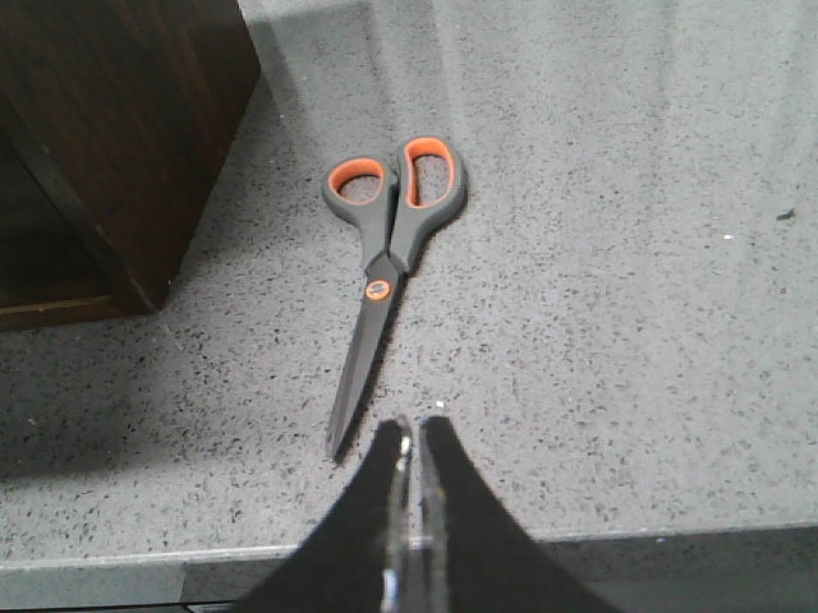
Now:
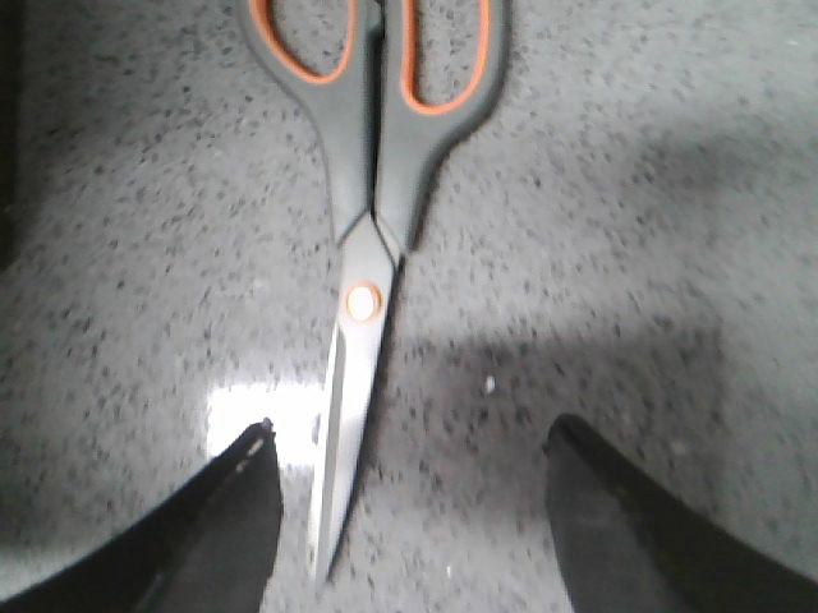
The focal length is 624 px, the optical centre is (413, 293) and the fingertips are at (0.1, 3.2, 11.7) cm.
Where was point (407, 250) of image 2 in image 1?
[408, 270]
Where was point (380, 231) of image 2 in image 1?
[392, 261]
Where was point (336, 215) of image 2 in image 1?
[366, 258]
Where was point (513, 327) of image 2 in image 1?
[476, 305]
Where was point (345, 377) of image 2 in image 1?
[364, 329]
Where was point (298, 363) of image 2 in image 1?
[334, 337]
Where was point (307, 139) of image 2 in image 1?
[353, 238]
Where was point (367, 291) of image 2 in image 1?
[382, 283]
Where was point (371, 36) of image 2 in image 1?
[392, 188]
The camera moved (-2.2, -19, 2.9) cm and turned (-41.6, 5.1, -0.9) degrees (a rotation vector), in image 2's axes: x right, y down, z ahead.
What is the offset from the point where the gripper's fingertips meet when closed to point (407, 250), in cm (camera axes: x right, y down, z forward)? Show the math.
Match in image 1: (408, 270)
Lens distortion: small
Without the rotation = (408, 270) rotated by (41.6, -5.1, 0.9) degrees = (342, -307)
Parallax in y = -307 - 250 = -557 px
Pixels from centre = -307 - 293 = -600 px
Depth = (focal length * move down - pixels from centre * move ahead) / parallax = (624 * (-19) - (-600) * 2.9) / (-557) = (-11856 - (-1740)) / (-557) = -10116 / (-557) = 18.2 cm
Right of the camera = (x - centre x) * depth / focal length = (407 - 413) * 18.2 / 624 = -0.2 cm
Down from the camera = (y - centre y) * depth / focal length = (250 - 293) * 18.2 / 624 = -1.3 cm
From the fingertips = (right, down, depth) - fingertips = (-0.2, -1.3, 18.2) - (0.1, 3.2, 11.7) = (-0.3, -4.5, 6.5) cm
Is that point where the fingertips would close? no
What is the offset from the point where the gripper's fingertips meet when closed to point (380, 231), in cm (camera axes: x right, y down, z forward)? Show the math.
Match in image 1: (392, 261)
Lens distortion: small
Without the rotation = (392, 261) rotated by (41.6, -5.1, 0.9) degrees = (319, -326)
Parallax in y = -326 - 231 = -557 px
Pixels from centre = -326 - 293 = -619 px
Depth = (focal length * move down - pixels from centre * move ahead) / parallax = (624 * (-19) - (-619) * 2.9) / (-557) = (-11856 - (-1795.1)) / (-557) = -10060.9 / (-557) = 18.1 cm
Right of the camera = (x - centre x) * depth / focal length = (380 - 413) * 18.1 / 624 = -1.0 cm
Down from the camera = (y - centre y) * depth / focal length = (231 - 293) * 18.1 / 624 = -1.8 cm
From the fingertips = (right, down, depth) - fingertips = (-1.0, -1.8, 18.1) - (0.1, 3.2, 11.7) = (-1.1, -5.0, 6.4) cm
Is that point where the fingertips would close? no
